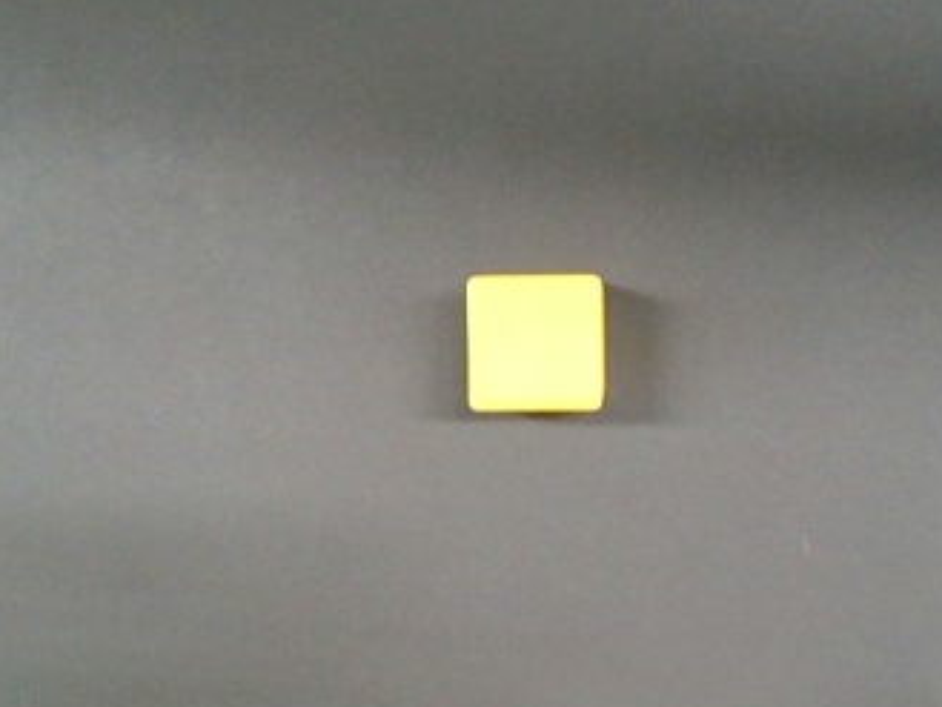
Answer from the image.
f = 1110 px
How far from the camera would you say the yellow block at (533,324) is?
Answer: Approx. 41.6 centimeters
Before I pick it up, is the yellow block at (533,324) wider than 6.8 centimeters? True or false?
Answer: False
